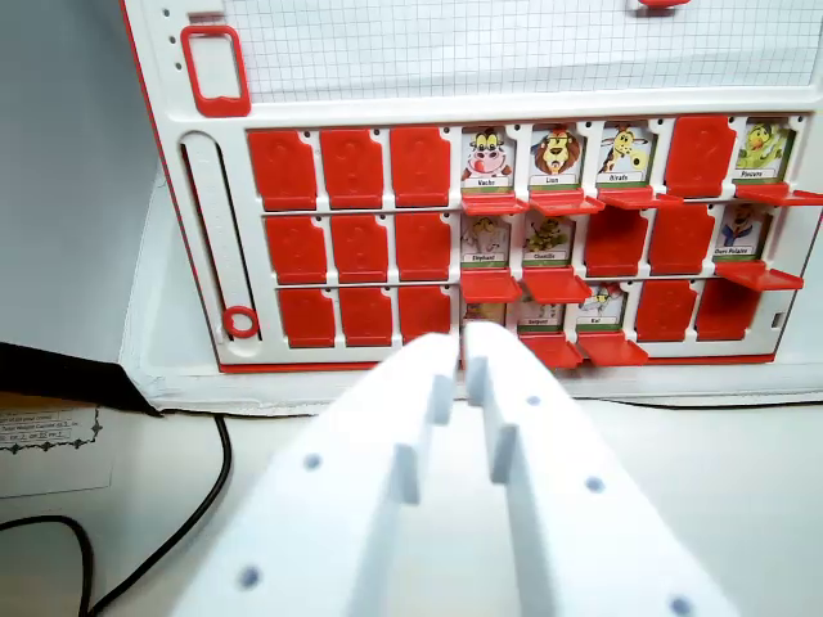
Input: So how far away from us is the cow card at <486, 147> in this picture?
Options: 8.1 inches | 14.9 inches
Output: 8.1 inches
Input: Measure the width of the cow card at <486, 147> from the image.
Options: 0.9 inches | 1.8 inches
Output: 0.9 inches
